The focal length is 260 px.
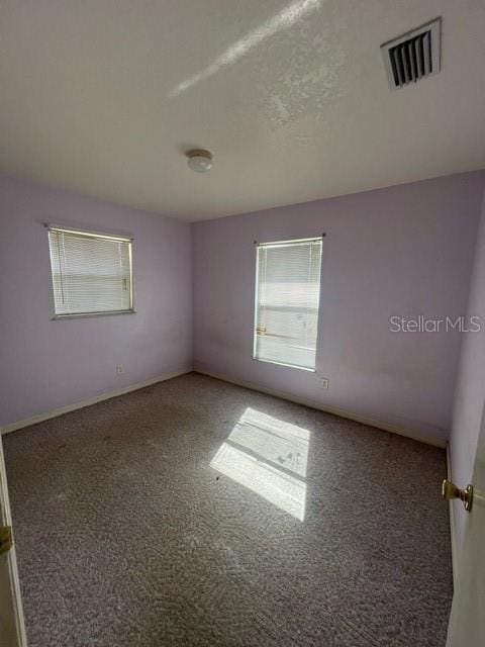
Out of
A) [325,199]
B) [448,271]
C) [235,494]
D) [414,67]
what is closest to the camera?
[414,67]

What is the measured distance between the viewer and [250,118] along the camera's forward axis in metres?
1.49

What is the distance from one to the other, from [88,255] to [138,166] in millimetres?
1321

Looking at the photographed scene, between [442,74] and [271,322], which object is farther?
[271,322]

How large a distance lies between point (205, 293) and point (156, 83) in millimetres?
2869

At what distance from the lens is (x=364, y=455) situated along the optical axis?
226 cm

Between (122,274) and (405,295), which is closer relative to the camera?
(405,295)

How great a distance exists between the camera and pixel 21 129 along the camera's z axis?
164cm

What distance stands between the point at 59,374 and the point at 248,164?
9.29 feet

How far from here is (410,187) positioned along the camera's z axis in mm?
2350

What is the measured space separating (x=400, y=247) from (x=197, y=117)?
204cm

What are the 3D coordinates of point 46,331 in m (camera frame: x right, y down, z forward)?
(-2.03, 0.08, 2.69)

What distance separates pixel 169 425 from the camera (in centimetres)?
269

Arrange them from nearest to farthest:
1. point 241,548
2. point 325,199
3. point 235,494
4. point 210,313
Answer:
point 241,548, point 235,494, point 325,199, point 210,313

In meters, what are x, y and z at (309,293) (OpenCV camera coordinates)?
(0.79, -0.35, 3.04)

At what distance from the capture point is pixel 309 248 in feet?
9.78

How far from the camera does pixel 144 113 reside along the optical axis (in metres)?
1.46

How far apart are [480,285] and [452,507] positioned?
4.78ft

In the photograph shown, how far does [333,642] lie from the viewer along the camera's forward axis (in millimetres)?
1058

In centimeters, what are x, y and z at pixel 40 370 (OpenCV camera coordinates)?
(-208, 49, 268)

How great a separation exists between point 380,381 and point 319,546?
169 centimetres

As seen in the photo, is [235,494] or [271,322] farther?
[271,322]

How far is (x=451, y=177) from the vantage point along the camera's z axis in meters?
2.17
